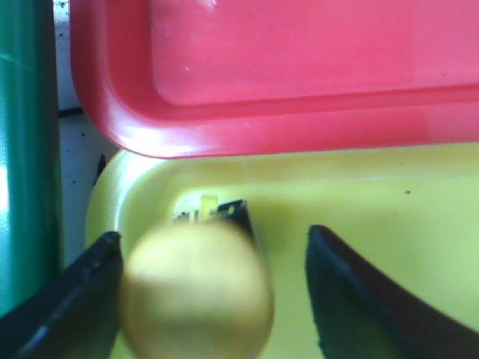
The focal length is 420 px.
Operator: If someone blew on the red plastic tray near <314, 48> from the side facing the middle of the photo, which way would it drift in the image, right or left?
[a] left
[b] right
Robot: b
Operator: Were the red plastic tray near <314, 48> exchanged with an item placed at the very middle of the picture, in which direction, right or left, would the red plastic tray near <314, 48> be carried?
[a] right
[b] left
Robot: b
